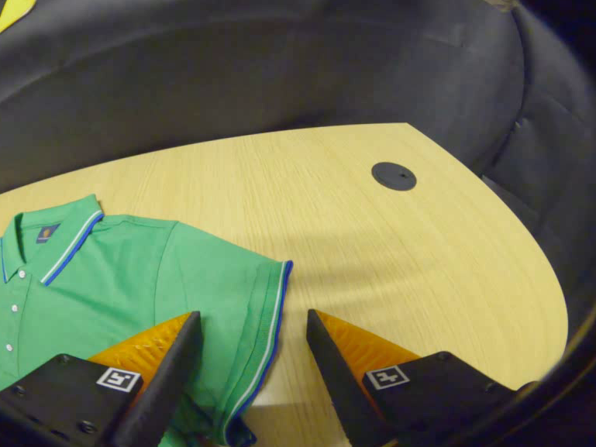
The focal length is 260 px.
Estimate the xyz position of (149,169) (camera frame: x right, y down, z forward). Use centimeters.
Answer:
(-18.9, -7.9, 27.1)

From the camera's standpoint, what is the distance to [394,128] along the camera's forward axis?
38.3 centimetres

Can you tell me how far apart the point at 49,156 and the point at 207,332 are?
0.395 metres

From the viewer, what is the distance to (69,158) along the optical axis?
0.819 ft

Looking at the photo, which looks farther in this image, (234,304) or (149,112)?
(149,112)

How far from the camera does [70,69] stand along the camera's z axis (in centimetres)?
14.9

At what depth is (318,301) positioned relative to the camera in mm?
162

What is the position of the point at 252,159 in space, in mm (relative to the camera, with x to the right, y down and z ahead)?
(-54, -88, 290)

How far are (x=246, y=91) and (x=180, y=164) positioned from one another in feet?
0.468

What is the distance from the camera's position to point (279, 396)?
0.111m

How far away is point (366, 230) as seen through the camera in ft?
0.699

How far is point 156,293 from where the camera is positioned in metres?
0.154

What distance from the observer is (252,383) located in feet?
0.374

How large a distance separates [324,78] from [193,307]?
0.354 m

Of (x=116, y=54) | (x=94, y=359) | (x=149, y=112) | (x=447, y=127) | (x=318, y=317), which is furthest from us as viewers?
(x=447, y=127)

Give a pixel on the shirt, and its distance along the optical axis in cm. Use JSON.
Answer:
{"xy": [102, 287], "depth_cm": 14.4}

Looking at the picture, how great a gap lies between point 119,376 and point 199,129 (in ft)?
1.127

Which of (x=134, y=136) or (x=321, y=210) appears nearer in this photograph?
(x=321, y=210)
